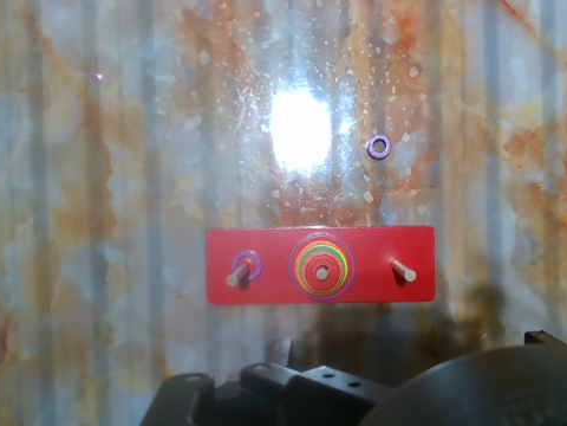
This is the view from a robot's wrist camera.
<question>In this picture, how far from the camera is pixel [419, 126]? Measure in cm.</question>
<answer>Approximately 42.0 centimeters</answer>
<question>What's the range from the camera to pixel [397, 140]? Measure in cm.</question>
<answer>Approximately 42.1 centimeters</answer>
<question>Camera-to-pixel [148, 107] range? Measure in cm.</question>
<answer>Approximately 43.4 centimeters</answer>
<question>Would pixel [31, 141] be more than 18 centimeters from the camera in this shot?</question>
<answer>Yes</answer>
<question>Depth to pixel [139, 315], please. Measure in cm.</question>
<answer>Approximately 43.7 centimeters</answer>
